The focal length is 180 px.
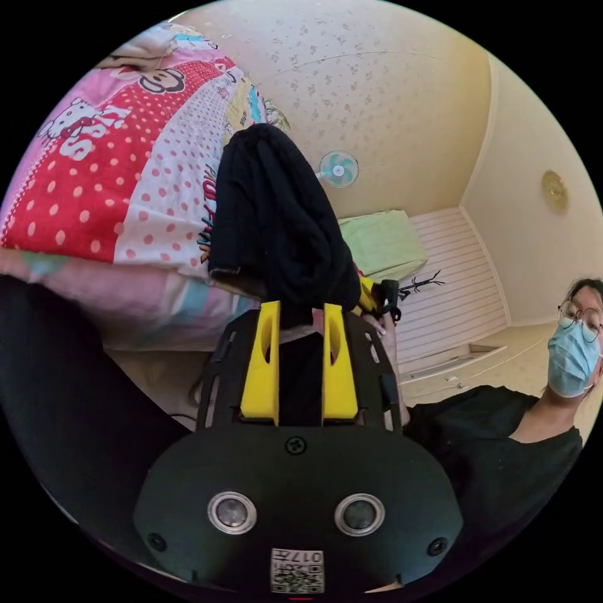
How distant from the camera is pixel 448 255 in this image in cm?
194.0

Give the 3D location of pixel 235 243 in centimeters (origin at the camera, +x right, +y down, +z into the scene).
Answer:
(-6.9, -6.5, 16.2)

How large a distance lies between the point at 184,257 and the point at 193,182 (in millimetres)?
96

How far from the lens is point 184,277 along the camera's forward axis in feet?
0.441

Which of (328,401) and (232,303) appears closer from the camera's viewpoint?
(328,401)

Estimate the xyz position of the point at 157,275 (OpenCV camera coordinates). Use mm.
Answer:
(-117, -26, 111)

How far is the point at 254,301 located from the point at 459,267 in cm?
282.0

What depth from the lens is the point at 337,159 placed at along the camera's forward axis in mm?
1136

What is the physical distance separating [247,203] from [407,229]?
7.939 ft

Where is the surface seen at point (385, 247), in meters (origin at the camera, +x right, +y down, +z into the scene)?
(1.005, -0.749, 1.987)

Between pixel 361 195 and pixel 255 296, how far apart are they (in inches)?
85.36

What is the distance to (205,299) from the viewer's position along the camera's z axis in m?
0.165

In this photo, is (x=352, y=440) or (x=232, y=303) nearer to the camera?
(x=352, y=440)

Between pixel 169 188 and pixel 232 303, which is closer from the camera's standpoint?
pixel 169 188

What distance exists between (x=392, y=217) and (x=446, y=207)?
1.053 metres

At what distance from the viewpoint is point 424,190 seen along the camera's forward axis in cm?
166.9

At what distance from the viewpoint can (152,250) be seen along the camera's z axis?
10.1 centimetres

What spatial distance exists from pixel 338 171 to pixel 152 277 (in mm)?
1615

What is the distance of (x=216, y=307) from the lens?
18.3 centimetres

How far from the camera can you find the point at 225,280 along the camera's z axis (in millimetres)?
175

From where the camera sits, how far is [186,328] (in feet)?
0.572

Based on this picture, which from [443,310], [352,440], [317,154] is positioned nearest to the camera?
[352,440]

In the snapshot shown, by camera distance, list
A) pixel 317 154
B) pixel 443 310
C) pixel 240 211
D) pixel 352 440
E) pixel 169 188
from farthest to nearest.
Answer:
pixel 443 310 > pixel 317 154 > pixel 240 211 > pixel 169 188 > pixel 352 440
